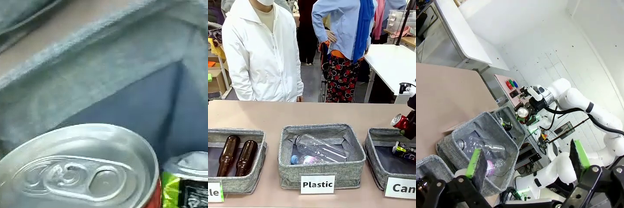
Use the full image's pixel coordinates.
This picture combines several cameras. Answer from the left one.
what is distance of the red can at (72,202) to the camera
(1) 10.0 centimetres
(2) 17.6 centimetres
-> (1)
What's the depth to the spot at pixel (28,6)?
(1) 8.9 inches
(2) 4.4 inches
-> (1)
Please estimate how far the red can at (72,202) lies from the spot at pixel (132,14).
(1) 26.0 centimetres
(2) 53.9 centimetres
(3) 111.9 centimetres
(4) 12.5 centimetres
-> (4)
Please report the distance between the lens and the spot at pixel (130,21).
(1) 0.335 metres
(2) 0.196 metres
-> (2)
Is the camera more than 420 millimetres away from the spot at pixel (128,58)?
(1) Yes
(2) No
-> (2)
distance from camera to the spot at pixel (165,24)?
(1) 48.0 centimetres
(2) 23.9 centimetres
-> (2)
